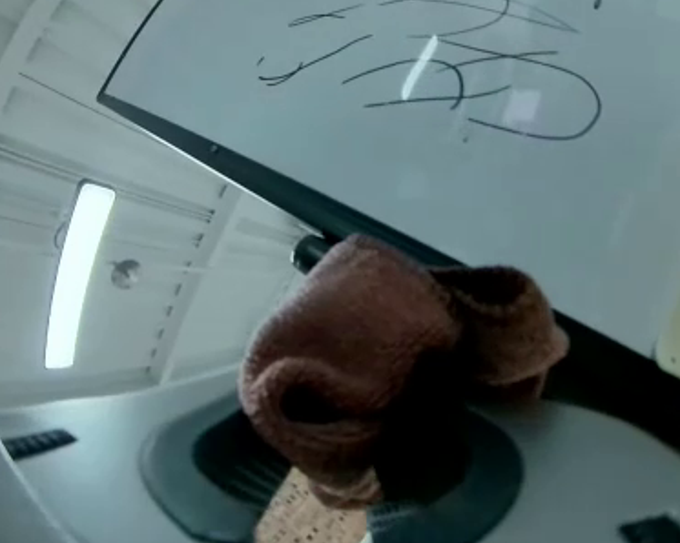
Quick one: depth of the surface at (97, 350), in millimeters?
1790
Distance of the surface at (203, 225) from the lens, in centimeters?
210.2
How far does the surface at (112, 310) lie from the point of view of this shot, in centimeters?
175.7
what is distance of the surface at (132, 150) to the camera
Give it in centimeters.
130.8
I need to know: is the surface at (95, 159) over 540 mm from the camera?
yes
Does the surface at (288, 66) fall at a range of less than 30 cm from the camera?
yes
